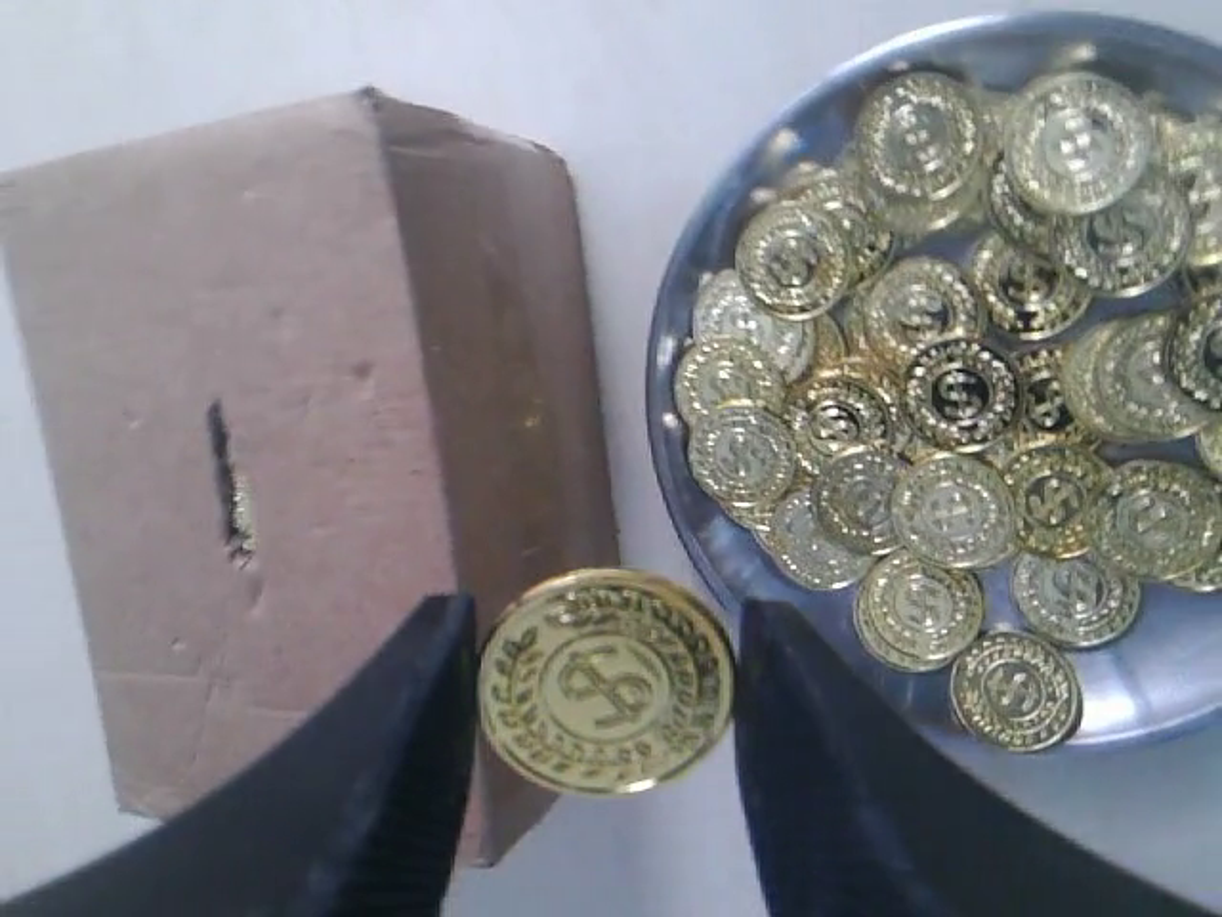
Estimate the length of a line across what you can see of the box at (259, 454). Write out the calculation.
True size: about 16.2 cm
Endpoints: (58, 497), (595, 384)
Size in pixels = sqrt((595 - 58)^2 + (497 - 384)^2) = 549 px
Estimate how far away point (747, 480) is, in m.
0.294
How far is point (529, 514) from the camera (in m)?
0.265
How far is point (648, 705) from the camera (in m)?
0.124
